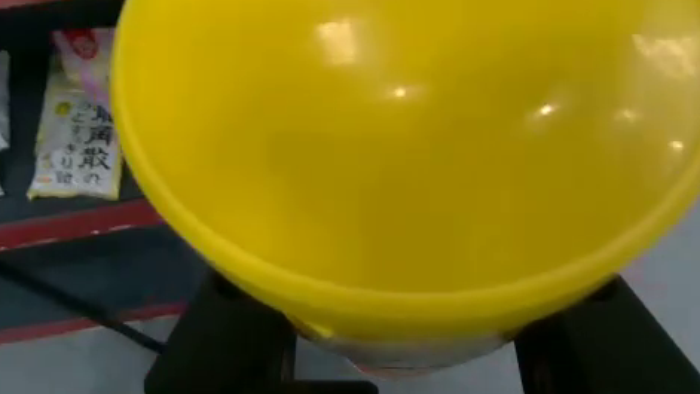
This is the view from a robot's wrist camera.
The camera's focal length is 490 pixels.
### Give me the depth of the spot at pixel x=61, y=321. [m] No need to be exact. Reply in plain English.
It's about 1.07 m away.

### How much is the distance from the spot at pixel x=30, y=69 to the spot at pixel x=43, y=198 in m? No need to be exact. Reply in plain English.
The distance is about 0.24 m.

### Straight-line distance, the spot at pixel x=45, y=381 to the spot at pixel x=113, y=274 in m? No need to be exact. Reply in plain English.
I'd say 0.26 m.

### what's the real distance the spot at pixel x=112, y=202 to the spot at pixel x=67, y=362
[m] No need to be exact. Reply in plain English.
roughly 0.57 m

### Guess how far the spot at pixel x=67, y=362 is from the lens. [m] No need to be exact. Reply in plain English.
Roughly 1.07 m from the viewpoint.

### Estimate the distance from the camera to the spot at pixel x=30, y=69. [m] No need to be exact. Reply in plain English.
It's about 0.78 m away.

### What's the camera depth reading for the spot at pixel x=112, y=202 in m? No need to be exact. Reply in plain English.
The depth is 0.69 m.

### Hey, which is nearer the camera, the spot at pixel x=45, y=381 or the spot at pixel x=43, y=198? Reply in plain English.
Pretty sure it's the spot at pixel x=43, y=198.

